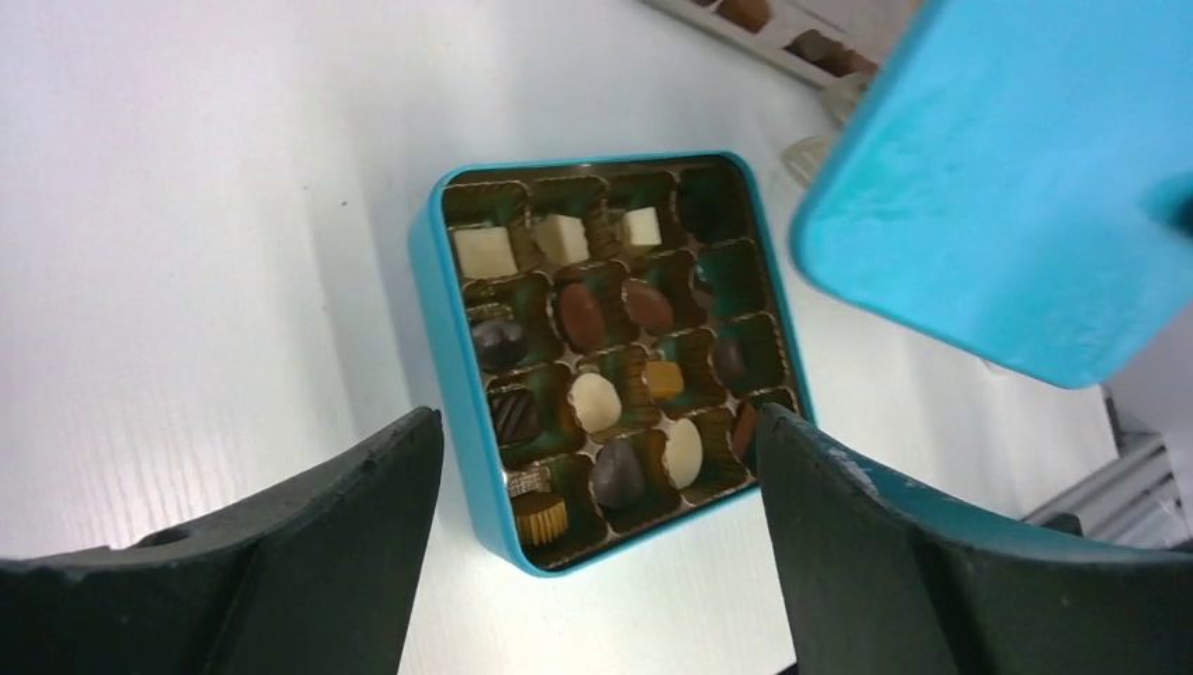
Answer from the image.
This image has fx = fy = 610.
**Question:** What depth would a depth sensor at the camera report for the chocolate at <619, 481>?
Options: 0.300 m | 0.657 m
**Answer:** 0.300 m

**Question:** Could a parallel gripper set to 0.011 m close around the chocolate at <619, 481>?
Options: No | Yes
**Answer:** No

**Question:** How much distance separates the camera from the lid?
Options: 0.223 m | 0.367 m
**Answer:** 0.223 m

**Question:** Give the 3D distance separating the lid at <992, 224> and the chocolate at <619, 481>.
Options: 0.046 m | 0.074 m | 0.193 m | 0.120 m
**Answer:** 0.193 m

